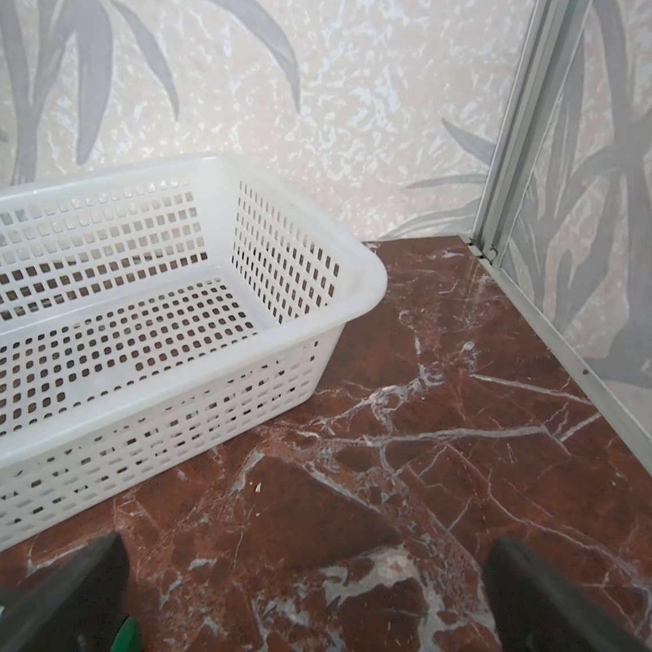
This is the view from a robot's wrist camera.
1. Relative to the gripper, how far over to the left or right is the white basket located at (59,333), in centimeters?
From here, 21.5 cm to the left.
2. What's the z-distance of the white basket located at (59,333) from the camera, in centimeters?
Maybe 33.6 cm.
